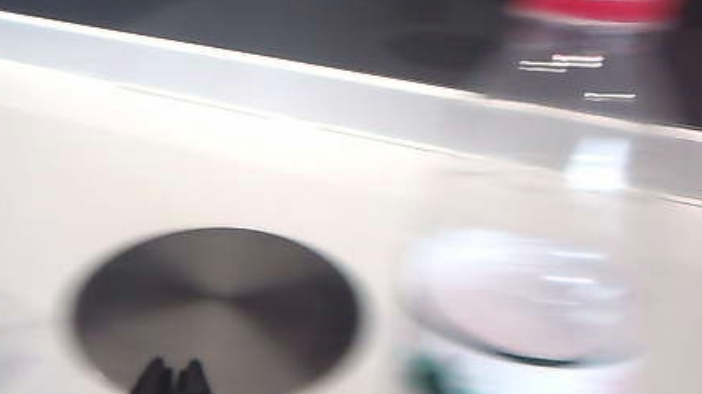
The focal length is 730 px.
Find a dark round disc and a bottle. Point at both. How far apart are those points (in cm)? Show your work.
Dark round disc: at (250, 303), depth ≈ 41.5 cm
Bottle: at (519, 349), depth ≈ 18.2 cm
Offset in the image plane ≈ 8.3 cm
Depth offset = 41.5 − 18.2 = 23.3 cm
Straight-line distance = √(offset in the image plane² + depth offset²) = √(8.3² + 23.3²) = 24.7 cm
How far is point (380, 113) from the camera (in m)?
0.667
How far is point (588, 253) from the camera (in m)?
0.179
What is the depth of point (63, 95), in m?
0.745
